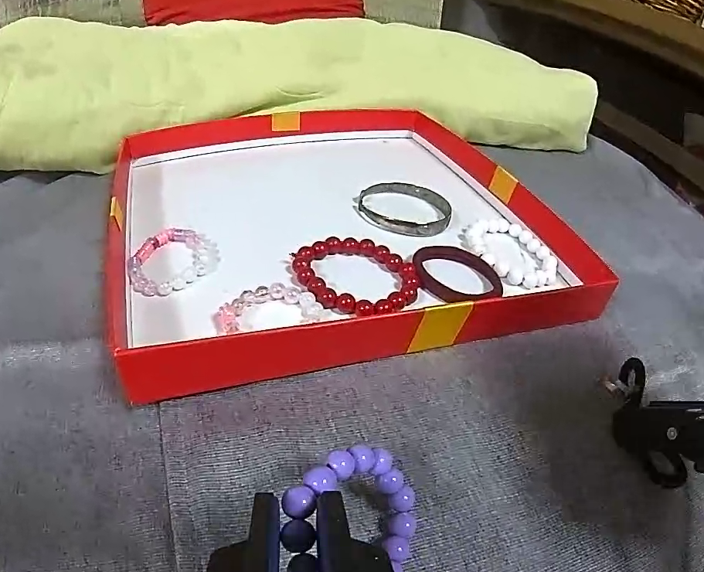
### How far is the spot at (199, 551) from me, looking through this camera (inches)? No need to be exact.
5 inches

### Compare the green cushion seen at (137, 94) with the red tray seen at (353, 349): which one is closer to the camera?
the red tray

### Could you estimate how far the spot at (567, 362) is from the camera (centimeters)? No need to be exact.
23 centimeters

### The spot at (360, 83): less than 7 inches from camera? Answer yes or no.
no

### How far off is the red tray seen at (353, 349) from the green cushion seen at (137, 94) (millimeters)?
294 millimeters

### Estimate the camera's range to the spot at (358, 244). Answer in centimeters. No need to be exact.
26 centimeters

